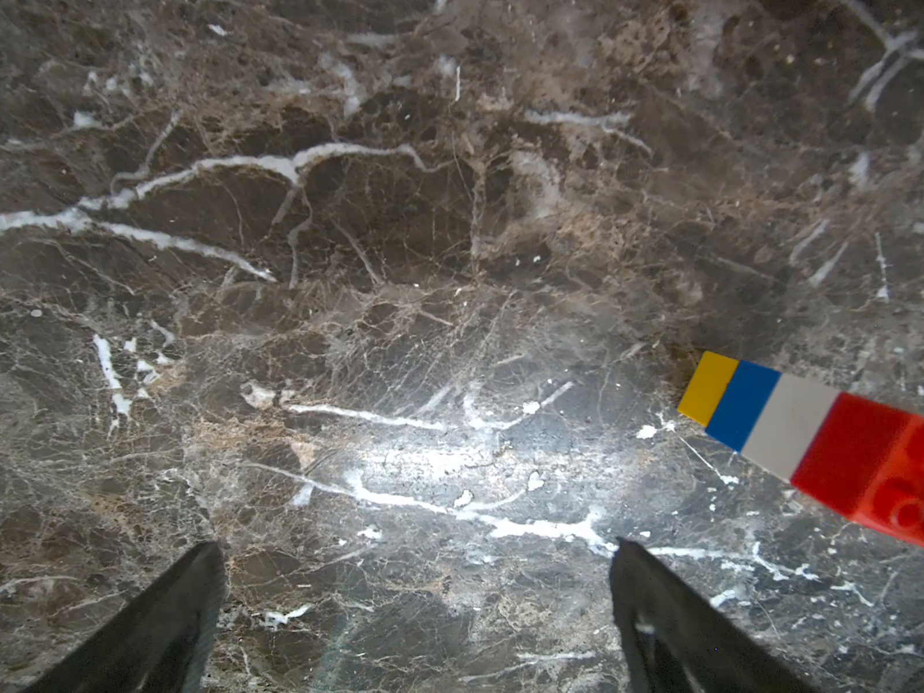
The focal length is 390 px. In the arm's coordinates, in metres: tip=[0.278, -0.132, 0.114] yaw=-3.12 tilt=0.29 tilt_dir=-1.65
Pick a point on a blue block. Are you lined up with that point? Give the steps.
Blue block: at (753, 381)
Going straight down, the gripper lands at: (409, 415)
Gap right in the image: about 0.134 m
Gap up in the image: about 0.027 m
Image right, in the arm's axes = (cos(yaw), sin(yaw)) = (cos(-3.12), sin(-3.12)) = (-1.000, -0.022)
Image up, in the arm's axes = (-sin(yaw), cos(yaw)) = (0.022, -1.000)
Move = gap right * image right + gap up * image up = 0.134 * (-1.000, -0.022) + 0.027 * (0.022, -1.000) = (-0.133, -0.030) m
Goal = tip + move = (0.278, -0.132) + (-0.133, -0.030) = (0.145, -0.162) m
Distance to move = sqrt((-0.133)^2 + (-0.030)^2) = 0.136 m
Lined up (within 0.02 m)? 0.136 >= 0.02, so no
